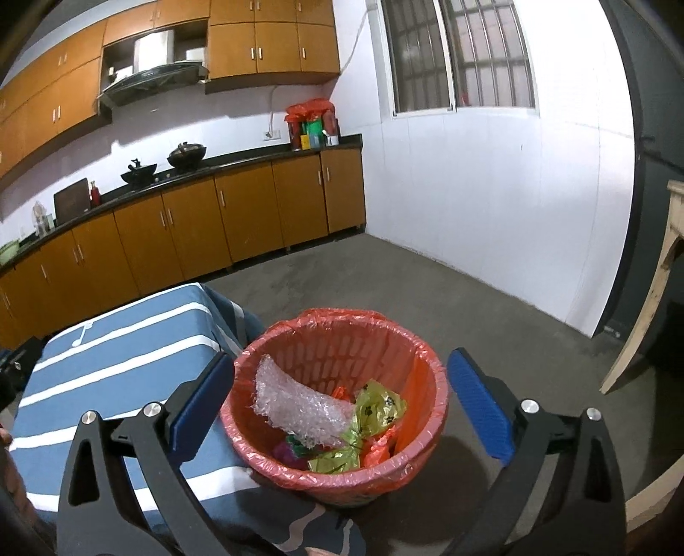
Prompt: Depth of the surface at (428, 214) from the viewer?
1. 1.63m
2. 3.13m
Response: 1. 1.63m

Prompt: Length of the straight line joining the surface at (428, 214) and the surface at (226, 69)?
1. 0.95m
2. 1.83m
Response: 2. 1.83m

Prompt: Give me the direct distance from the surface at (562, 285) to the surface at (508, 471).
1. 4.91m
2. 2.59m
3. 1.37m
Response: 3. 1.37m

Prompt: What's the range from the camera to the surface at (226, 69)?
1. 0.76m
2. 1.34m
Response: 2. 1.34m

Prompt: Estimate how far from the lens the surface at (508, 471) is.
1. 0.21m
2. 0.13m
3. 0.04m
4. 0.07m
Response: 3. 0.04m

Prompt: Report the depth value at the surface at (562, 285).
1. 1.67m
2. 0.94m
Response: 2. 0.94m

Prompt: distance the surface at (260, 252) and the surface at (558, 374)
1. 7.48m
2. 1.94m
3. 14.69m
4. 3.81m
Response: 2. 1.94m

